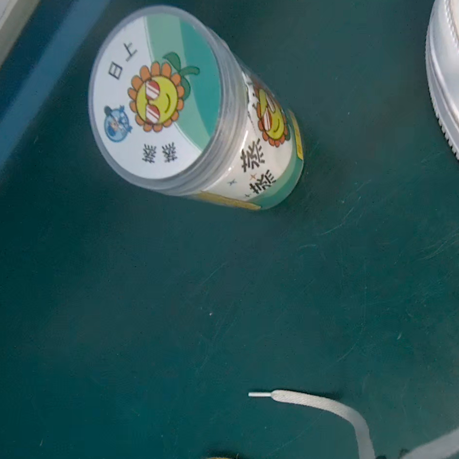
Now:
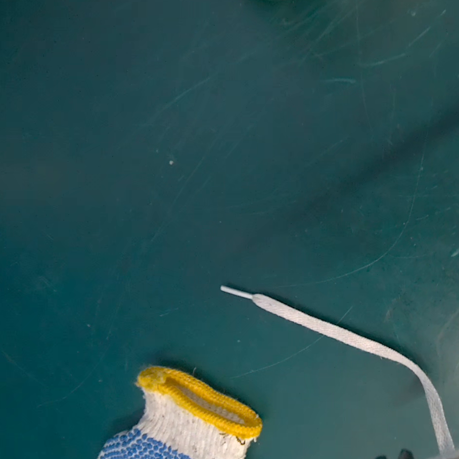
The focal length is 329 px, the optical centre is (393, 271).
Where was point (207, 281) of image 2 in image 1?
[240, 389]
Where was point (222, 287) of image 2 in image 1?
[249, 393]
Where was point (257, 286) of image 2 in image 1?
[273, 386]
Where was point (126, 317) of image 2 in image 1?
[187, 425]
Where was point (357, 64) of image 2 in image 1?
[316, 233]
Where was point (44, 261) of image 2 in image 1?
[131, 394]
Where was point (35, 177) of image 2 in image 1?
[125, 338]
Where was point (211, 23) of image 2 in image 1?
[227, 227]
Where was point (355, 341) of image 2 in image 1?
[345, 412]
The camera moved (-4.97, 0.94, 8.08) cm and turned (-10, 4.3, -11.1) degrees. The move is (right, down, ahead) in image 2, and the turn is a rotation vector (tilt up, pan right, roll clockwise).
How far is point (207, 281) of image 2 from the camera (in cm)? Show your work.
Match in image 1: (240, 389)
Lens distortion: small, but non-square pixels can throw off triangulation
Estimated depth ≈ 19.2 cm
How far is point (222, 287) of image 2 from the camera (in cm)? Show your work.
Match in image 1: (249, 393)
Lens distortion: small, but non-square pixels can throw off triangulation
Estimated depth ≈ 19.1 cm
